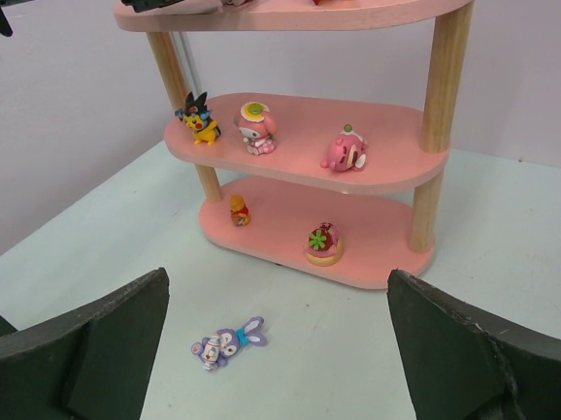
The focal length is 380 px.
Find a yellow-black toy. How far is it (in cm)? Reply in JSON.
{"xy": [194, 113], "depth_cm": 46.2}
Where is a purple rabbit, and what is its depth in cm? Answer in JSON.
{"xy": [215, 348], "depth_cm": 45.8}
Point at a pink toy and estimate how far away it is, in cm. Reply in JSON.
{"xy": [346, 152], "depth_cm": 38.8}
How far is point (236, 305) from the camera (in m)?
0.544
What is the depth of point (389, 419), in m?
0.404
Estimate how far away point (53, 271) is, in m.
0.656
